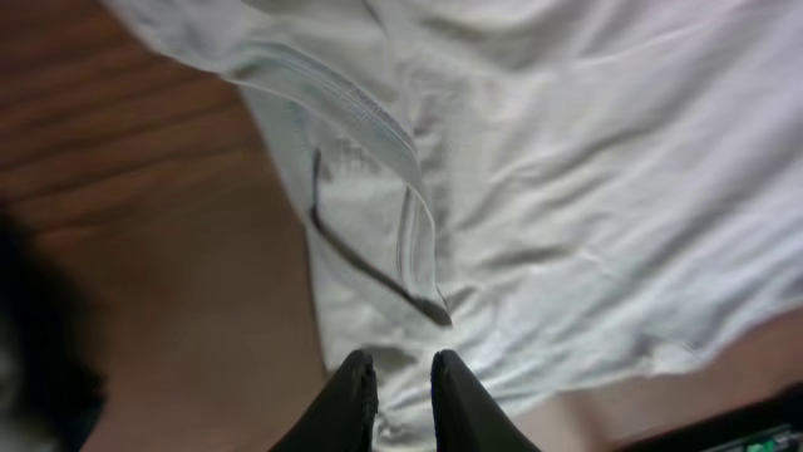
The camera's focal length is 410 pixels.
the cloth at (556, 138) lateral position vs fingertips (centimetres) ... 7.5 right
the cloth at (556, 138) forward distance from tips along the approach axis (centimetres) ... 12.7
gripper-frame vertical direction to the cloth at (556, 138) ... up
